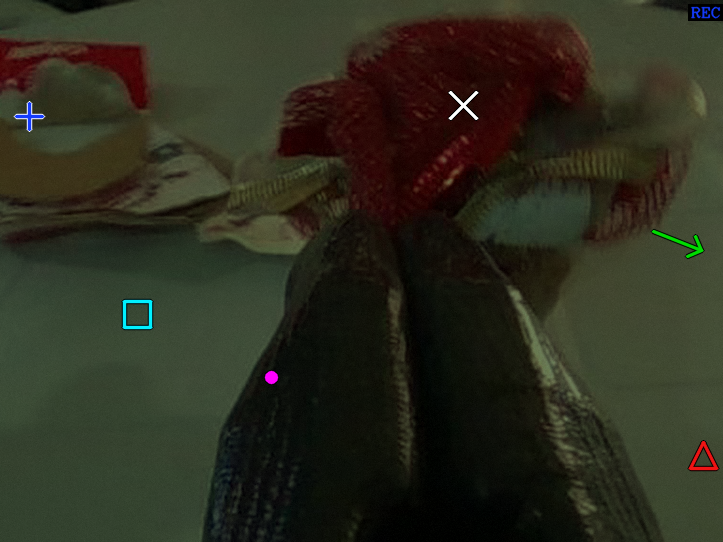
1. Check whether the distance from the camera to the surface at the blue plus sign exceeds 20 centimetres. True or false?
true
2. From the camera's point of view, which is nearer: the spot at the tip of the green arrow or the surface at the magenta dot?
surface at the magenta dot
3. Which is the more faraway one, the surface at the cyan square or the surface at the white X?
surface at the cyan square
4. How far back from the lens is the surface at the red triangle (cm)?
24.6
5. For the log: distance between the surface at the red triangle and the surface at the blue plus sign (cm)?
37.0
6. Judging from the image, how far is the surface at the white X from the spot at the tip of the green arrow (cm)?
26.7
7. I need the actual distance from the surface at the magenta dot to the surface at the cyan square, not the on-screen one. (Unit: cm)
24.0
